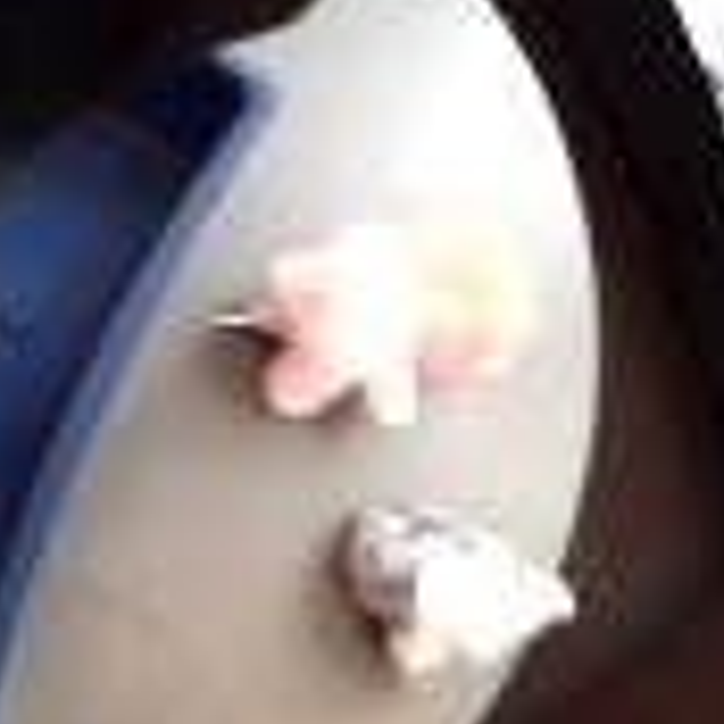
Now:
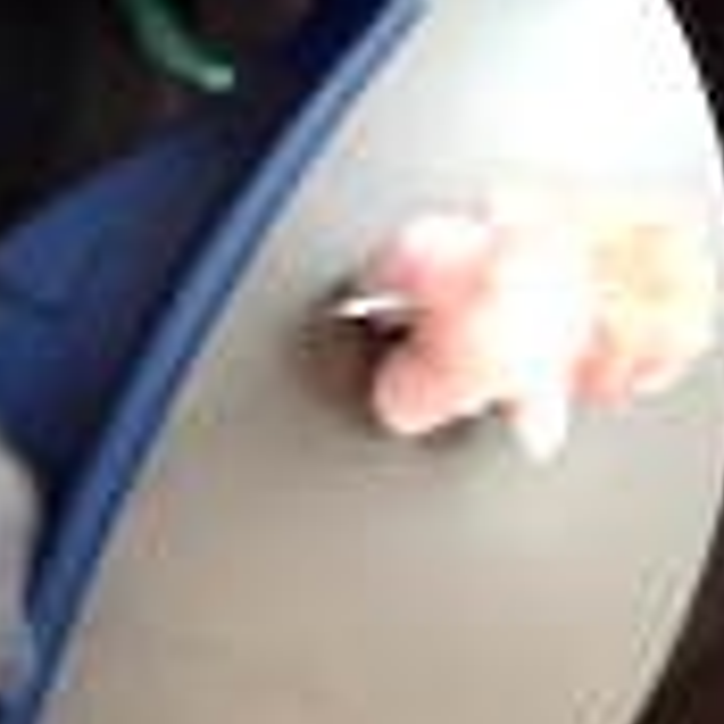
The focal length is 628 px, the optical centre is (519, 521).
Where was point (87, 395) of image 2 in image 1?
[47, 397]
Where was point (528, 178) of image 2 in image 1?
[382, 215]
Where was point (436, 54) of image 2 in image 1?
[299, 131]
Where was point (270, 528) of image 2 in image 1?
[184, 493]
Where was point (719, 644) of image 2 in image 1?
[655, 628]
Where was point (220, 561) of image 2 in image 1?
[147, 519]
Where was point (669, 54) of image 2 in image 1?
[525, 96]
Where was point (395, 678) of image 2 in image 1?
[289, 614]
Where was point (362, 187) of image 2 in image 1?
[245, 234]
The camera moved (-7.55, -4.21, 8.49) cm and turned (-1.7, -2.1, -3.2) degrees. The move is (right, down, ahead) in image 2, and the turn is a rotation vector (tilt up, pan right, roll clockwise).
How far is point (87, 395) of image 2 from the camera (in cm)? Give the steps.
In image 1: (47, 397)
Lens distortion: too large to triangulate
Estimated depth: about 21.9 cm
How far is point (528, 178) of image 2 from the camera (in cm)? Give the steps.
In image 1: (382, 215)
Lens distortion: too large to triangulate
Estimated depth: about 33.4 cm
